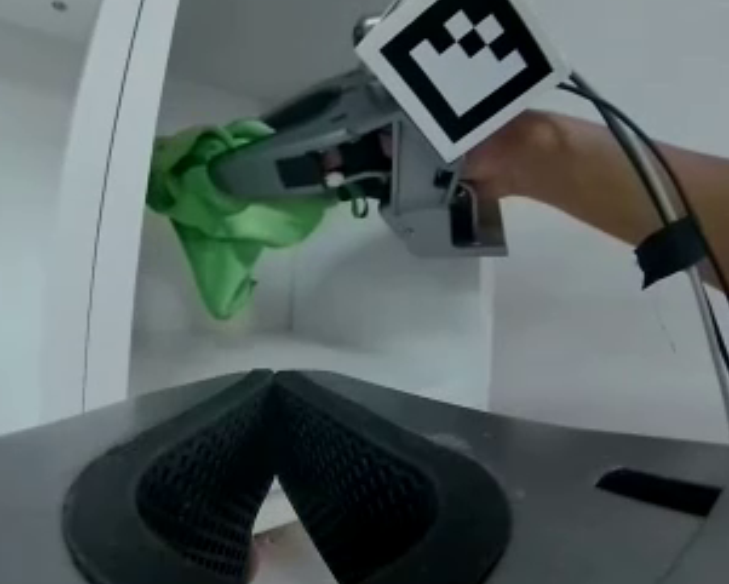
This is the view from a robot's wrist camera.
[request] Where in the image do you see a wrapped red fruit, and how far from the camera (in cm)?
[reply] I can't tell, because I don't see any wrapped red fruit.
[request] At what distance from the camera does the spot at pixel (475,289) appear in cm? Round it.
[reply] Close to 32 cm.
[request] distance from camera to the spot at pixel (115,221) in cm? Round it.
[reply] It's roughly 10 cm from the lens.
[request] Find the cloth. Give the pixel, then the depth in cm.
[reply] (204,214), 22 cm
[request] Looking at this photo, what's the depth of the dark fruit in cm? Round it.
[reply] No dark fruit in view, so I can't say.
